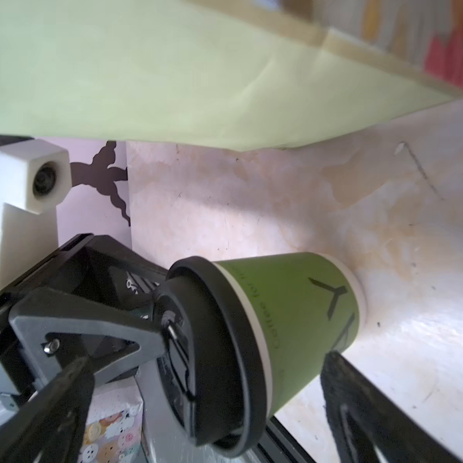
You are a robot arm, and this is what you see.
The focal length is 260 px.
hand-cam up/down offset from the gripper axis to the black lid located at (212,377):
down 0.5 inches
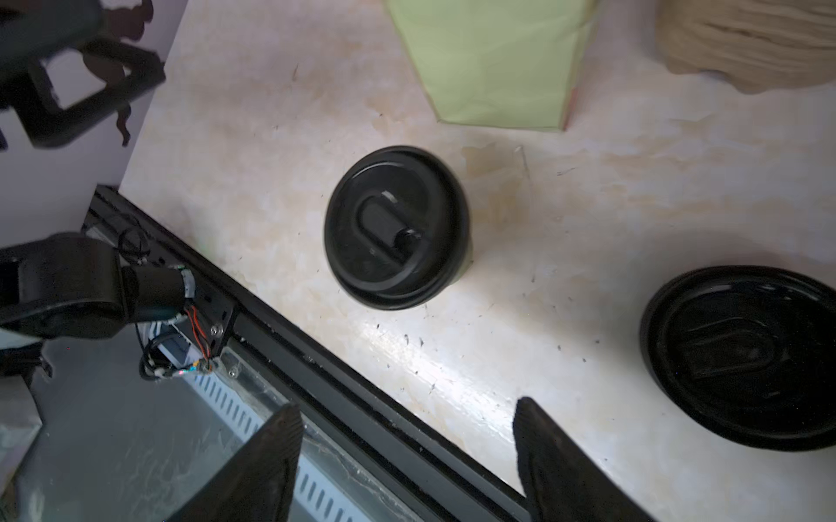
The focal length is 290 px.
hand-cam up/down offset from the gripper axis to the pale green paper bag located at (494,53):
up 4.1 inches
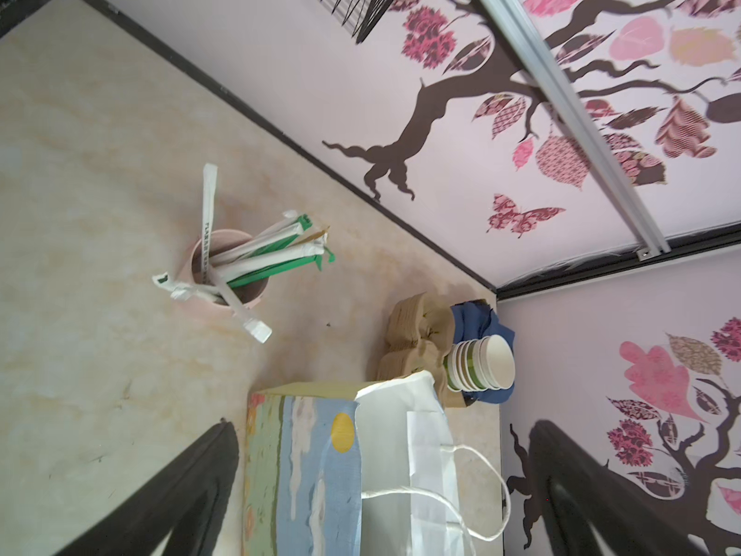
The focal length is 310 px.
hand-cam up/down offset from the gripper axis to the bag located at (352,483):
down 6.3 inches
